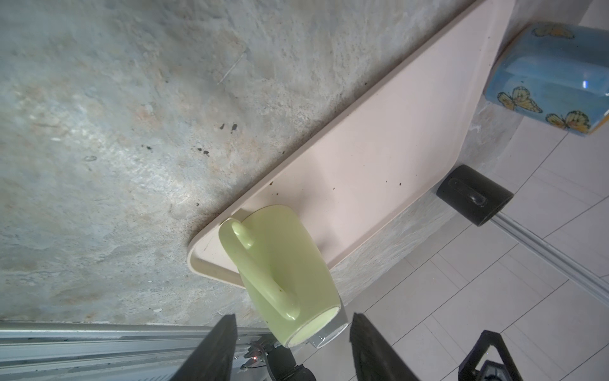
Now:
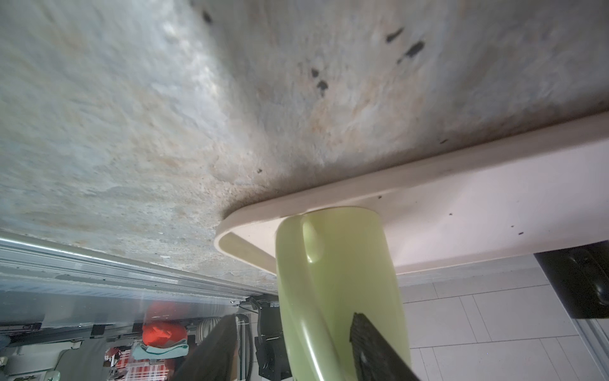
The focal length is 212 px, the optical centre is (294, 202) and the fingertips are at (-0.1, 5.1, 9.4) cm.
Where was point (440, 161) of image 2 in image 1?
[284, 161]
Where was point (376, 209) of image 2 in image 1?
[283, 203]
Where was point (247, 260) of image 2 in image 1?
[219, 278]
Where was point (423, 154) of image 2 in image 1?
[278, 162]
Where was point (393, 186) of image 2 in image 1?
[268, 180]
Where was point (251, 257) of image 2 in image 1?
[220, 275]
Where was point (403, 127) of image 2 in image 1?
[257, 154]
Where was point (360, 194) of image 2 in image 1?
[254, 192]
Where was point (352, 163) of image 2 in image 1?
[246, 180]
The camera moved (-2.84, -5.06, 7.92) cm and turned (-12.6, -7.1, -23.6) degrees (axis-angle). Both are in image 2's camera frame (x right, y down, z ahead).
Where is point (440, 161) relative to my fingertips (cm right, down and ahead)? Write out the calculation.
Same point in image 1: (284, 161)
Lens distortion: small
Corrected for the turn = (284, 161) rotated by (12.6, 7.1, 23.6) degrees = (339, 115)
Parallax in x = 339 − 440 = -101 px
Pixels from centre = 339 − 294 = 45 px
Depth = (focal length × move right − pixels from centre × move ahead) / parallax = (212 × (-2.84) − 45 × 7.92) / (-101) = (-602.08 − 356.4) / (-101) = -958.48 / (-101) = 9.5 cm
Right of the camera ≈ 6.6 cm
Down from the camera ≈ -1.7 cm
From the fingertips = (right, down, depth) − fingertips = (6.6, -1.7, 9.5) − (-0.1, 5.1, 9.4) = (6.7, -6.8, 0.1) cm
Would closing now pinch that exact spot? no
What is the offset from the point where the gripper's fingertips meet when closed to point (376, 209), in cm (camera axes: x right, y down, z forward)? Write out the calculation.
Same point in image 1: (283, 203)
Lens distortion: small
Corrected for the turn = (283, 203) rotated by (12.6, 7.1, 23.6) degrees = (319, 158)
Parallax in x = 319 − 376 = -57 px
Pixels from centre = 319 − 294 = 25 px
Depth = (focal length × move right − pixels from centre × move ahead) / parallax = (212 × (-2.84) − 25 × 7.92) / (-57) = (-602.08 − 198) / (-57) = -800.08 / (-57) = 14.0 cm
Right of the camera = (x − centre x) × depth / focal length = (376 − 294) × 14.0 / 212 = 5.4 cm
Down from the camera = (y − centre y) × depth / focal length = (209 − 202) × 14.0 / 212 = 0.5 cm
From the fingertips = (right, down, depth) − fingertips = (5.4, 0.5, 14.0) − (-0.1, 5.1, 9.4) = (5.5, -4.6, 4.6) cm
Would closing now pinch that exact spot? no
